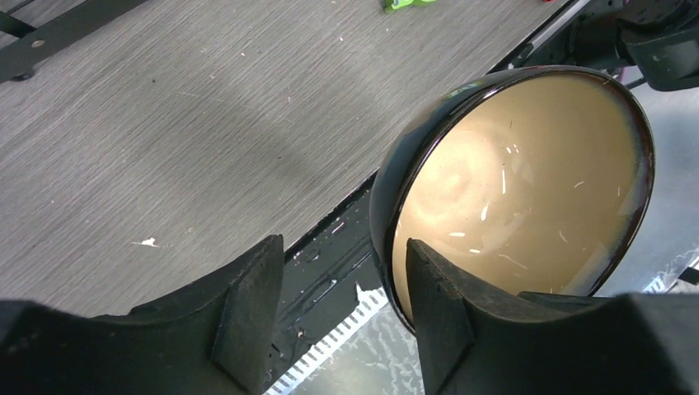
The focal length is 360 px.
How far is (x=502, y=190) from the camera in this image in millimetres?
175

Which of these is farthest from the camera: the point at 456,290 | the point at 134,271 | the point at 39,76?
the point at 134,271

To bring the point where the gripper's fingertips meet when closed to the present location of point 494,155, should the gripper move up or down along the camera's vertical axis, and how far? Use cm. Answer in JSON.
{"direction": "up", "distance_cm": 3.9}

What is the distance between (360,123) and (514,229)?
0.745ft

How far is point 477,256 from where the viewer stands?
0.597 feet

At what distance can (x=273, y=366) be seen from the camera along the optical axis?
404mm

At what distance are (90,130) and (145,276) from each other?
0.142 metres

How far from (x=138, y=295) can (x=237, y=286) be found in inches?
12.63

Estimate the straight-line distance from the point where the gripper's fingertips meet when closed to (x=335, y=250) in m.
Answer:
0.251

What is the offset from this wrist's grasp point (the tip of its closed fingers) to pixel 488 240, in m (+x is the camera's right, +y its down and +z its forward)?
(0.074, 0.003, 0.033)

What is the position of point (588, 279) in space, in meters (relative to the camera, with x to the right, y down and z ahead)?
(0.112, 0.037, 0.165)

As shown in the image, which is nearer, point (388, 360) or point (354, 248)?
point (354, 248)

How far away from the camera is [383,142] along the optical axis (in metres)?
0.385

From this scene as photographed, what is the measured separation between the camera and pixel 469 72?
397mm

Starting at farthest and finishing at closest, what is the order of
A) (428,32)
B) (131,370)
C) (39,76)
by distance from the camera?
(428,32) > (39,76) > (131,370)

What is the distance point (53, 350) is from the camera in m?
0.038

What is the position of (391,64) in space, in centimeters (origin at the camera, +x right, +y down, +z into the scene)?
(4.3, -14.0, 36.7)

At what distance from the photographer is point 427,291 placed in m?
0.105

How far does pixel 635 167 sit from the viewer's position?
14.4 cm

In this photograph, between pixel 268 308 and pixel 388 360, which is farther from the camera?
pixel 388 360

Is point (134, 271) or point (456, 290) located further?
point (134, 271)

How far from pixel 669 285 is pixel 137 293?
0.812m

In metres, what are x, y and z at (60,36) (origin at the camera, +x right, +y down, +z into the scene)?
(-0.200, -0.113, 0.244)

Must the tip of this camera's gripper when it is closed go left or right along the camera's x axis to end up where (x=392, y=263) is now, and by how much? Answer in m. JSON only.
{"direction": "right", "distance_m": 0.018}

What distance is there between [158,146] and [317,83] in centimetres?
15.9

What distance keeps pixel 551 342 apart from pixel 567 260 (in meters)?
0.147

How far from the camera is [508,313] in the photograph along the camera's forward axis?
6.5 centimetres
